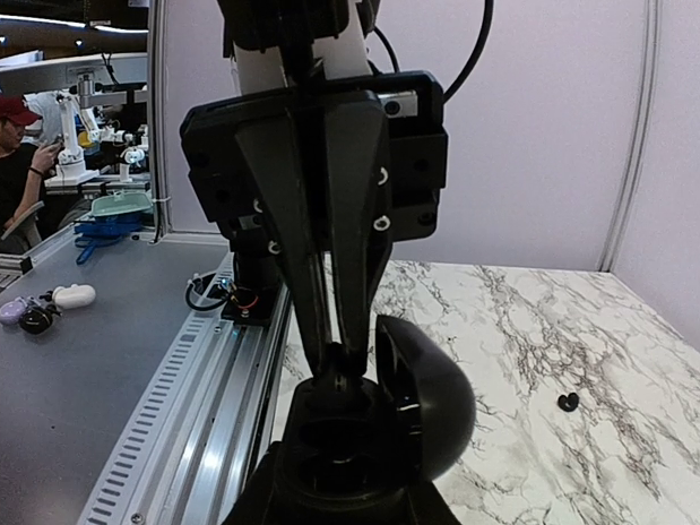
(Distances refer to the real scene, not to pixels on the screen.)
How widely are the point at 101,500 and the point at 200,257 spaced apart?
489mm

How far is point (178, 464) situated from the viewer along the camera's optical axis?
0.954 ft

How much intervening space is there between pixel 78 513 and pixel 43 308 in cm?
34.3

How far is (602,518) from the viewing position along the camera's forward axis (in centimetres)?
25.1

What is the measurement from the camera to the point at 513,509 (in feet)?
0.895

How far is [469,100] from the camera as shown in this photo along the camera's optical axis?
2.220ft

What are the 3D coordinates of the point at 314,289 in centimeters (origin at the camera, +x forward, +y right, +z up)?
(9.7, -0.9, -0.7)

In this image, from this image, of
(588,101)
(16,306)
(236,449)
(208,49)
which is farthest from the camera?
(588,101)

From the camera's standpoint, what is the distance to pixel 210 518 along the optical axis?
248 millimetres

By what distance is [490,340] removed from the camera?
51.3cm

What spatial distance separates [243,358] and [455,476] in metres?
0.269

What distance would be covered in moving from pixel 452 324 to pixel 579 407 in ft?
0.711

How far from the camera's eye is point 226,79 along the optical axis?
64.9cm

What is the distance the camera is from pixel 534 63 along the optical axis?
64.7cm

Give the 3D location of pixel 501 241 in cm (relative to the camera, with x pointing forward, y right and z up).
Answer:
(79.7, 32.6, 4.4)

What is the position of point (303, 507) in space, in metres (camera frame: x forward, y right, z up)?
(0.063, -0.008, -0.046)

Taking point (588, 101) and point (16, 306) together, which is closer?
point (16, 306)

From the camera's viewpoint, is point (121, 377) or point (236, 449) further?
point (121, 377)

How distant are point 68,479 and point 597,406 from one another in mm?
570

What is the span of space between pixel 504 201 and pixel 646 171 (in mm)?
360

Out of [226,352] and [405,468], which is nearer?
[405,468]

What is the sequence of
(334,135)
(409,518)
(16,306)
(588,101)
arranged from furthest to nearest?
(588,101) > (16,306) > (334,135) > (409,518)

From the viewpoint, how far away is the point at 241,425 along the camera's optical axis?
0.344 metres
